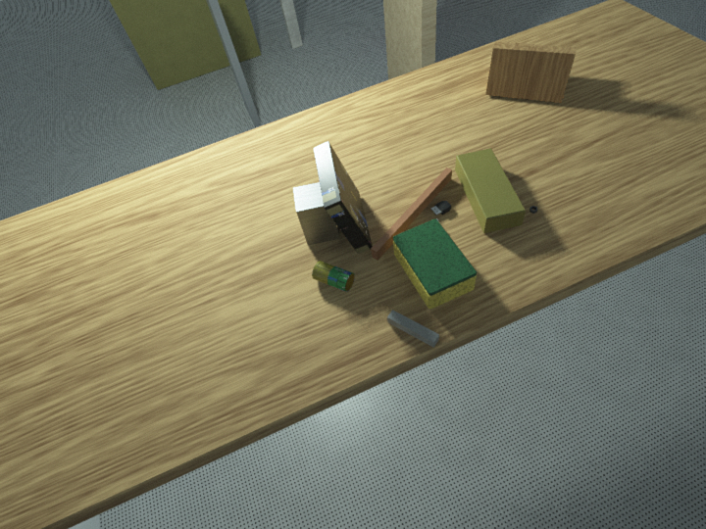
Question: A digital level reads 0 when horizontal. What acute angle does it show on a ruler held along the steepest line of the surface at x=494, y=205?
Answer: ~0°

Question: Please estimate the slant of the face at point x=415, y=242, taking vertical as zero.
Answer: ~90°

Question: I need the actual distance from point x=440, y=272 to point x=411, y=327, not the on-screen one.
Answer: ~75 mm

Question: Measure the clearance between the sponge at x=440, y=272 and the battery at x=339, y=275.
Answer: ~63 mm

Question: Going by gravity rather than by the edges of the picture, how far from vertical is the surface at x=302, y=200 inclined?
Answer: ~90°

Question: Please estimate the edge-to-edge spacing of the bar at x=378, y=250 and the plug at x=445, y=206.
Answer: ~10 mm

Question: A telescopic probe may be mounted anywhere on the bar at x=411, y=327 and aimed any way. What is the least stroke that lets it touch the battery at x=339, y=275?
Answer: ~67 mm

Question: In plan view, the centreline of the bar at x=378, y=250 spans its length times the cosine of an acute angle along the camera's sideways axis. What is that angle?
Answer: ~51°

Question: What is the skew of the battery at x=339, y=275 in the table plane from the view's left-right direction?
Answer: ~28°

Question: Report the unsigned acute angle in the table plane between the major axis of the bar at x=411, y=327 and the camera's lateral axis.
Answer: ~35°

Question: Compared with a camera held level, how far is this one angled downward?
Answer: ~54°

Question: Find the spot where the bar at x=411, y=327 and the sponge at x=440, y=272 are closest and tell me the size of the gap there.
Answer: ~29 mm

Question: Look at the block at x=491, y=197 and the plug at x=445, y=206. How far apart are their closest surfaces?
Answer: ~28 mm

